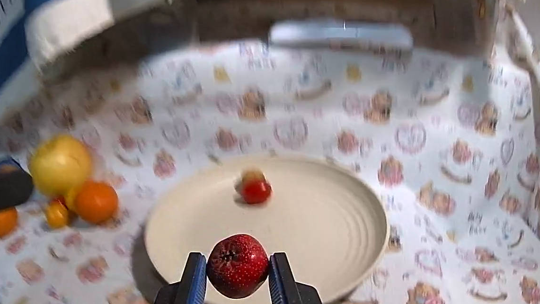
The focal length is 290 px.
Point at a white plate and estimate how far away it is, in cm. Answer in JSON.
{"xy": [322, 216], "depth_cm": 24.6}
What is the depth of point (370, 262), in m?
0.180
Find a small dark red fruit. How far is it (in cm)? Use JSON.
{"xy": [254, 192], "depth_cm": 26.8}
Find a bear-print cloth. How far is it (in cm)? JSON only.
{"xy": [451, 141], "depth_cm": 24.1}
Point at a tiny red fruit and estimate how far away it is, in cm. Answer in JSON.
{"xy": [238, 260], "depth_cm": 11.6}
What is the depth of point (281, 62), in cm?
25.9
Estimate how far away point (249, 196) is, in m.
0.269
